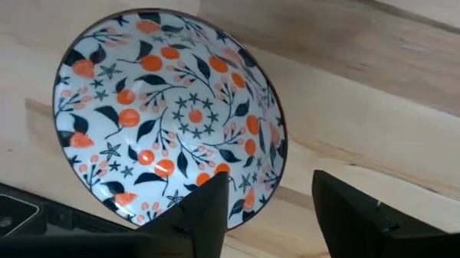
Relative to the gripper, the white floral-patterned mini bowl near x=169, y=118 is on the left.
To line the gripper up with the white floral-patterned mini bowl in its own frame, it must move 1.0 centimeters up.
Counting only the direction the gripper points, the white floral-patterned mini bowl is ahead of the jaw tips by 6.5 centimeters.
